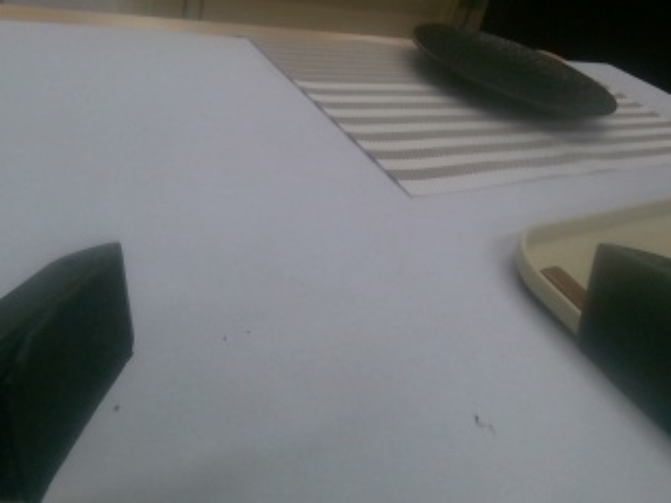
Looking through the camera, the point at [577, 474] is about 158 mm away.
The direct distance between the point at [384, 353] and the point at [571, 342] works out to 91 mm.
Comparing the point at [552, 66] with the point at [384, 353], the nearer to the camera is the point at [384, 353].
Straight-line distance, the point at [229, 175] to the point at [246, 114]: 73 mm.
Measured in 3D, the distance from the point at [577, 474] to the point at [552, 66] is 488 mm.
